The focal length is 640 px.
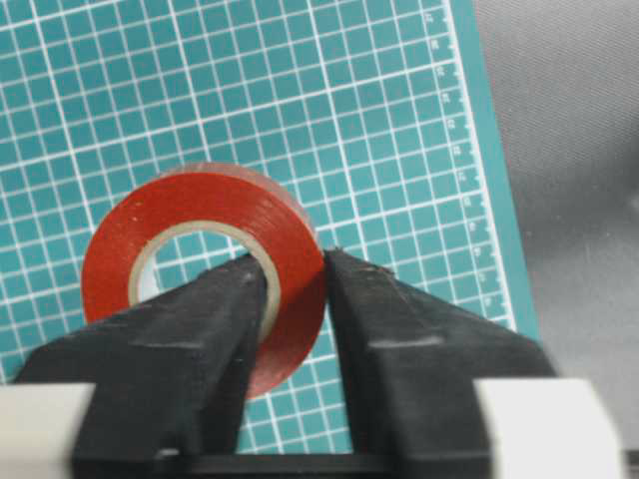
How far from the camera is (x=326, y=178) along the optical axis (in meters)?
0.24

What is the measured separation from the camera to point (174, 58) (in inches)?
9.43

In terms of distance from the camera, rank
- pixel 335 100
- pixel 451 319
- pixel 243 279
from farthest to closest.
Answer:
pixel 335 100 > pixel 243 279 > pixel 451 319

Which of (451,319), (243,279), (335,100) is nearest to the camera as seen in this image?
(451,319)

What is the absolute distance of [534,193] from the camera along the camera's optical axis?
24.5 centimetres

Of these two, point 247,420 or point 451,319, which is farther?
point 247,420

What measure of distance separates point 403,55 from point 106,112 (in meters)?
0.12

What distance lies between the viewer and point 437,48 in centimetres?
23.7

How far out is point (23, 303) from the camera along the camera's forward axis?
252 mm

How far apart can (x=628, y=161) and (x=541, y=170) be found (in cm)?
3.4

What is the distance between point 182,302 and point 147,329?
0.02 metres

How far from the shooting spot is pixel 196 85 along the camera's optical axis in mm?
240

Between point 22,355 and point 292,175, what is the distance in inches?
5.15

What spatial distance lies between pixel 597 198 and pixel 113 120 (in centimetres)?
18.9

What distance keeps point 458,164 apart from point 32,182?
0.16 meters

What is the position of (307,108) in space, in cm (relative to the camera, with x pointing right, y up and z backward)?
(0.0, 4.8, -24.0)

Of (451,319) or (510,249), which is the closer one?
(451,319)

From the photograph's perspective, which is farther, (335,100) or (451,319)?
(335,100)

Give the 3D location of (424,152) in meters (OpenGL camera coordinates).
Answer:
(0.045, 0.032, -0.241)

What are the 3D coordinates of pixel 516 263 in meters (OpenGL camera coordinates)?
(0.081, -0.011, -0.244)

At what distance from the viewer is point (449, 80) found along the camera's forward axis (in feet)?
0.78

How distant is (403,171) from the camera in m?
0.24

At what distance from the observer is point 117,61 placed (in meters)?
0.24
